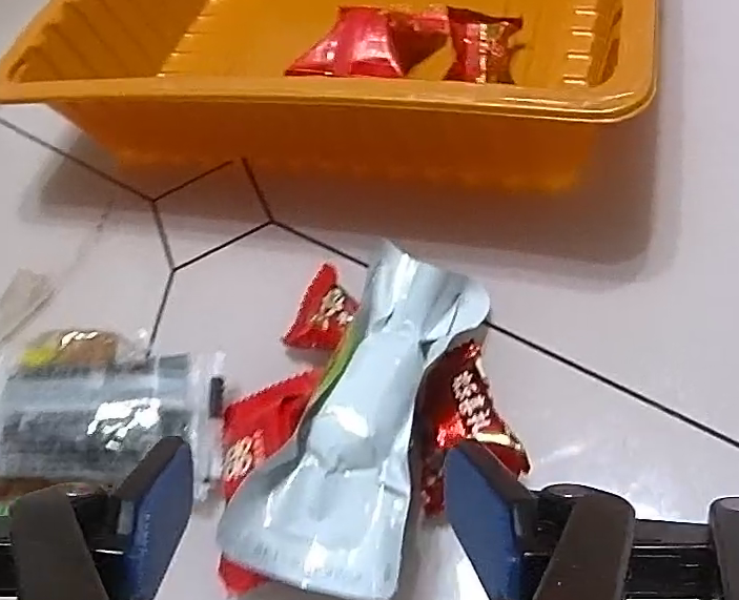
Given the spot at pixel (662, 180) and the spot at pixel (382, 311), return the one closer to the camera.
=> spot at pixel (382, 311)
The spot at pixel (671, 20) is further than the spot at pixel (459, 423) by how much (centimetres)?
=> 10.6
From the camera, how far is the spot at pixel (190, 274) (centimetres)?
=> 30.8
Estimate the camera's range to the spot at pixel (659, 179). Measure in centimetres.
=> 27.9
